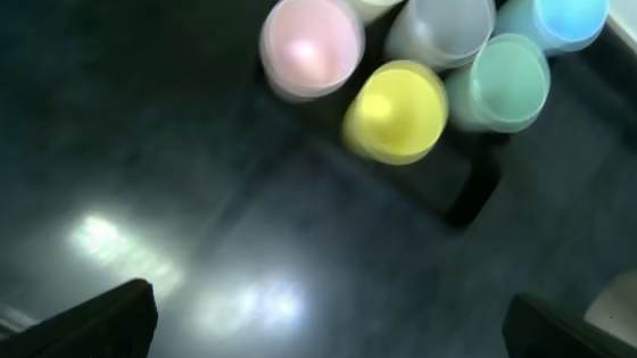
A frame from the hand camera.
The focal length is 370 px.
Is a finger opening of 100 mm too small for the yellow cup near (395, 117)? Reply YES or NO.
NO.
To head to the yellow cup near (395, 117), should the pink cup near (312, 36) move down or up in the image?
Down.
